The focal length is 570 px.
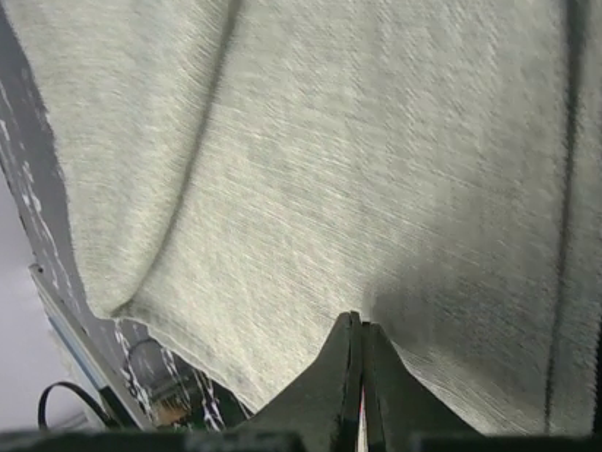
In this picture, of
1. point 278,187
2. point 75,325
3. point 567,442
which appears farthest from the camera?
point 75,325

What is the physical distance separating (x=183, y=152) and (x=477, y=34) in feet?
0.395

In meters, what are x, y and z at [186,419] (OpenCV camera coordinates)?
(-0.075, 0.127, 0.381)

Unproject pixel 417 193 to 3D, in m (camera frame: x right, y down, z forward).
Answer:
(0.025, -0.007, 0.120)

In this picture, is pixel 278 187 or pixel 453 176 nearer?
pixel 453 176

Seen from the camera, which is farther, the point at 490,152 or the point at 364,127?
the point at 364,127

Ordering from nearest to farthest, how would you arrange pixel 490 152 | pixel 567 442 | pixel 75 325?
pixel 567 442, pixel 490 152, pixel 75 325

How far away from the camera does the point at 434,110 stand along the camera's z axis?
109mm

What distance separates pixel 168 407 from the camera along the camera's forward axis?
0.412m

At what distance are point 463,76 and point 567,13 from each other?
2.2cm

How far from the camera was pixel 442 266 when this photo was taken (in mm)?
121

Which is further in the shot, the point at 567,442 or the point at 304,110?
the point at 304,110

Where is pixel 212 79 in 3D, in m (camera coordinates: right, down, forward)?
(-0.025, -0.042, 0.170)

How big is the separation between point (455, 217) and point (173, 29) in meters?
0.094

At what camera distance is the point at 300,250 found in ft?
0.553

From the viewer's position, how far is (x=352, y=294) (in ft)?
0.506

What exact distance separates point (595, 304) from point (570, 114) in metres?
0.034

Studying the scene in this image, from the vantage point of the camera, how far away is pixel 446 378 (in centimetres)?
13.4

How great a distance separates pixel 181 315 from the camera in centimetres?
28.2

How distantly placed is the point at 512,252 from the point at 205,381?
24.2 cm

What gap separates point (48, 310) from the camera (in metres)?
0.731

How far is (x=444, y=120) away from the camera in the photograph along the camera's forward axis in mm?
108

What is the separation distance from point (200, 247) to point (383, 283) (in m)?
0.107
